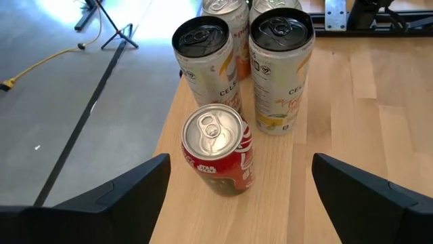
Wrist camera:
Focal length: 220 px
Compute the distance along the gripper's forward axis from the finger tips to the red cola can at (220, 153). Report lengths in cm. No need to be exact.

about 6 centimeters

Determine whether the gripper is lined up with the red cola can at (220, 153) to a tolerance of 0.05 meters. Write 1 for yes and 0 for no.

1

